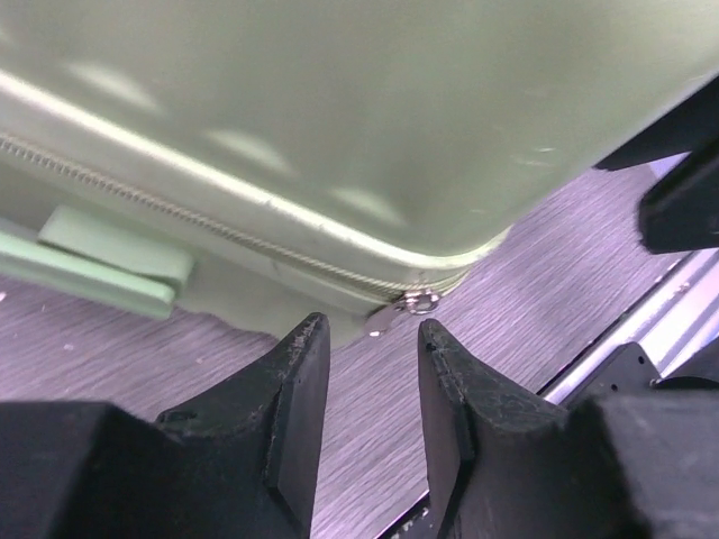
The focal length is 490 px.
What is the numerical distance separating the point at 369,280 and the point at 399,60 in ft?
0.224

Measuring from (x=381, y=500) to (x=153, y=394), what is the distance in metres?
0.127

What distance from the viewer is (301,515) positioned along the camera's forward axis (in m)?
0.101

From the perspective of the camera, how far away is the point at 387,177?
0.343ft

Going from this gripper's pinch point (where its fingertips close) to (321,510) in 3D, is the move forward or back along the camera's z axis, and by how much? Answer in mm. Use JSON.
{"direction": "forward", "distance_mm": 91}

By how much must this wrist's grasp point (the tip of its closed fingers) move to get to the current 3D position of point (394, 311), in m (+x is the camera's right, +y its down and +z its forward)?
(0.007, -0.006, 0.002)

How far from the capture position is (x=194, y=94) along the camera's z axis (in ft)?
0.321

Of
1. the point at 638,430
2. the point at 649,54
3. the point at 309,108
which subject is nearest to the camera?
the point at 638,430

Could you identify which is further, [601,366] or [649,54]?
[601,366]

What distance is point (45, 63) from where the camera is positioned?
0.099 m

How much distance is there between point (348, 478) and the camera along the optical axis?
0.251 m

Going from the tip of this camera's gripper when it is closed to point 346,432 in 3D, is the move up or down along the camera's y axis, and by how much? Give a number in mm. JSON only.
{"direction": "down", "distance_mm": 68}

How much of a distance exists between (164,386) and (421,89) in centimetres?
20.2

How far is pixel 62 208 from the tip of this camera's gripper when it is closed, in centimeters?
10.1

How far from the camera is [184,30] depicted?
88 mm

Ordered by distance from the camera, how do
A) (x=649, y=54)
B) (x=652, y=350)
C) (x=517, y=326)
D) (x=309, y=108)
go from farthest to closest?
(x=652, y=350)
(x=517, y=326)
(x=309, y=108)
(x=649, y=54)

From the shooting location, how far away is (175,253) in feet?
0.522

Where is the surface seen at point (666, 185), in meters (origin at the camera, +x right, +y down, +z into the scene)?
(0.061, -0.016, 0.093)

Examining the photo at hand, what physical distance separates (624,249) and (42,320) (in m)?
0.411

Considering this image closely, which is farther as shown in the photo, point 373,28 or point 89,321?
point 89,321

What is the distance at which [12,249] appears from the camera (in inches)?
5.73

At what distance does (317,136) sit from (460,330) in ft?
0.760

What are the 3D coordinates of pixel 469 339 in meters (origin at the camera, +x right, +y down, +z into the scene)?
(0.071, 0.045, 0.309)

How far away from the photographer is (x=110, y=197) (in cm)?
13.0

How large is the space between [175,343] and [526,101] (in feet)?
0.692

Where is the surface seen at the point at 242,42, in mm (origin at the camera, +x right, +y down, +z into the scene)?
(-21, -40, 86)

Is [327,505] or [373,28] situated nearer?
[373,28]
